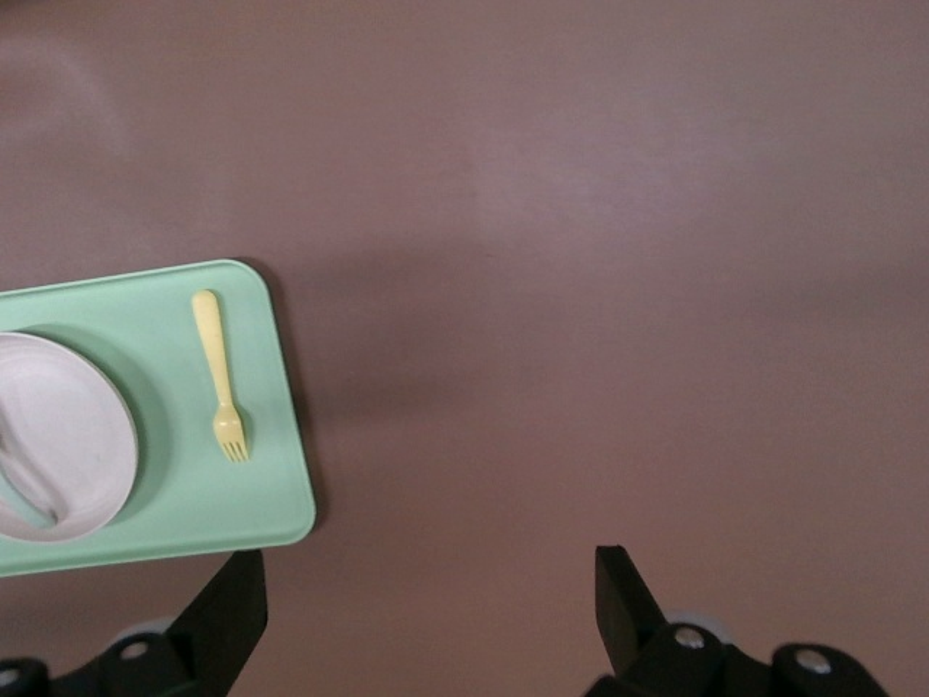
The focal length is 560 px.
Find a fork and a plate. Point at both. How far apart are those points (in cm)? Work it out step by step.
Fork: pixel (222, 376), depth ≈ 49.4 cm
Plate: pixel (64, 421), depth ≈ 50.7 cm
Difference in the image plane ≈ 15.7 cm
Depth difference = 50.7 - 49.4 = 1.3 cm
Straight-line distance = sqrt(difference in the image plane^2 + depth difference^2) = sqrt(15.7^2 + 1.3^2) = 15.8 cm
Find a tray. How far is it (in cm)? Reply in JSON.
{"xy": [277, 434], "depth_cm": 50.5}
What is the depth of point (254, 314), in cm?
48.2
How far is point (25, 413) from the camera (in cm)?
50.6
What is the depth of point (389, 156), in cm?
45.3
